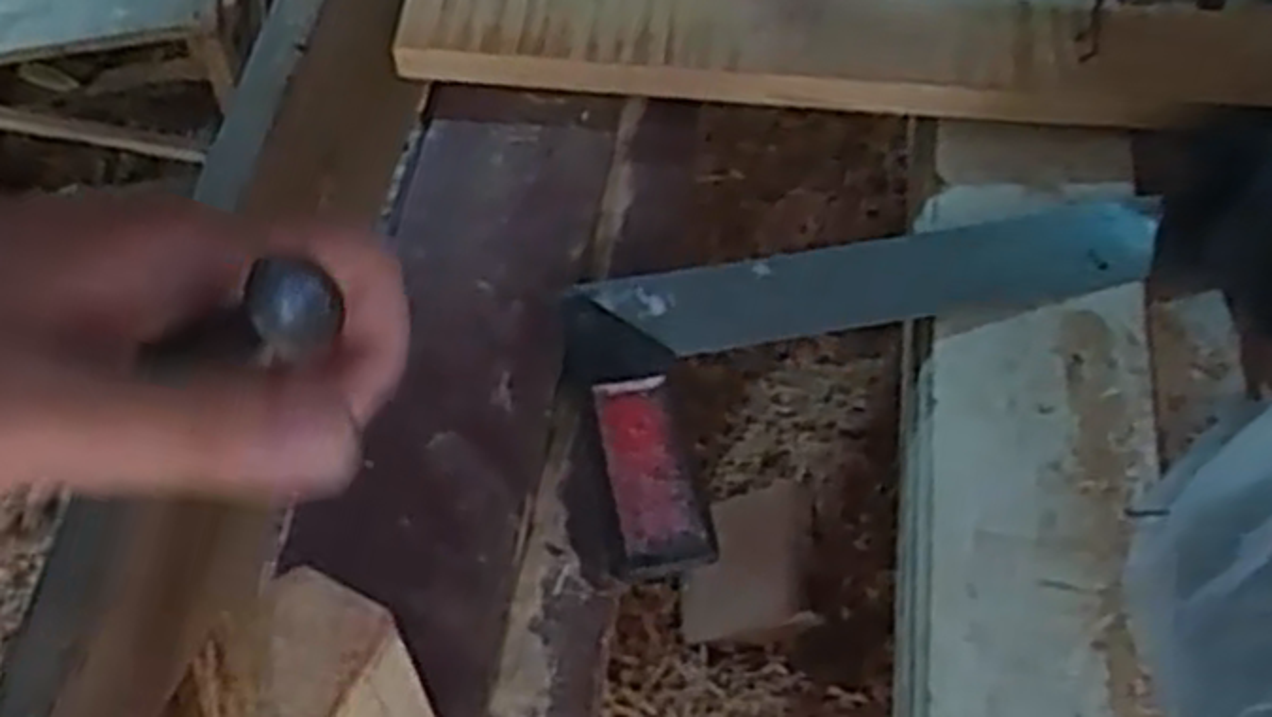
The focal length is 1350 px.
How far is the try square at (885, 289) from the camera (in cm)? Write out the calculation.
Endpoints: (565, 354), (1155, 254)
Actual size ~ 24.1 cm
Size in the image = sqrt((1155 - 565)**2 + (354 - 254)**2) = 598 px
Distance from the camera = focal length * actual size / size in the image = 1350 * 24.1 / 598 = 54.4 cm
